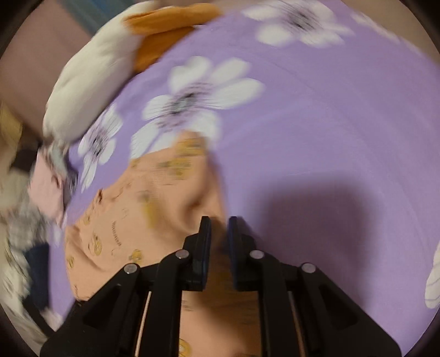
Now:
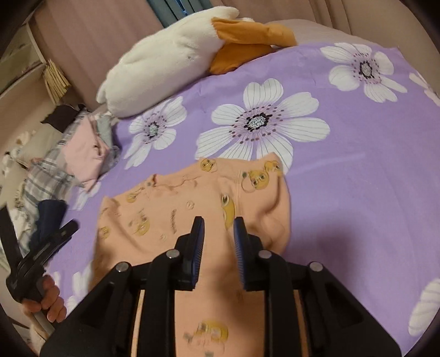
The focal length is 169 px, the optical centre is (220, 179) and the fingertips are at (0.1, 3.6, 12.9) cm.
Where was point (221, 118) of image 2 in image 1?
[152, 112]
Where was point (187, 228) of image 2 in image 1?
[129, 237]
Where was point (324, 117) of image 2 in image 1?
[254, 75]
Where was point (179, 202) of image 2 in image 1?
[119, 212]
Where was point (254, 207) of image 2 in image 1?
[177, 200]
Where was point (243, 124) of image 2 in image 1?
[170, 111]
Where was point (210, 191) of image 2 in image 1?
[138, 193]
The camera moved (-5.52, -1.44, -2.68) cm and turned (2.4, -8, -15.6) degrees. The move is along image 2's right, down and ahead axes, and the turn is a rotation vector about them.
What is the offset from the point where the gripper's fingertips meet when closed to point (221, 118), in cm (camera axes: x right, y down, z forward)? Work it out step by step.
Match in image 1: (152, 112)
Lens distortion: too large to triangulate
Depth by eye ≈ 33.1 cm
Right of the camera ≈ 0.2 cm
Down from the camera ≈ -12.6 cm
Offset = (right, down, depth) - fingertips = (0.2, -12.6, 33.1) - (0.1, 3.6, 12.9) = (0.1, -16.2, 20.2) cm
If I closed now, would that point be between the fingertips? no
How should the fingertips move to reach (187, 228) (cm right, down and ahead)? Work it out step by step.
Match in image 1: (129, 237)
Lens distortion: too large to triangulate
Depth by eye ≈ 20.0 cm
Right of the camera ≈ -4.1 cm
Down from the camera ≈ 6.0 cm
Offset = (right, down, depth) - fingertips = (-4.1, 6.0, 20.0) - (0.1, 3.6, 12.9) = (-4.2, 2.4, 7.1) cm
If I closed now, would that point be between the fingertips? no
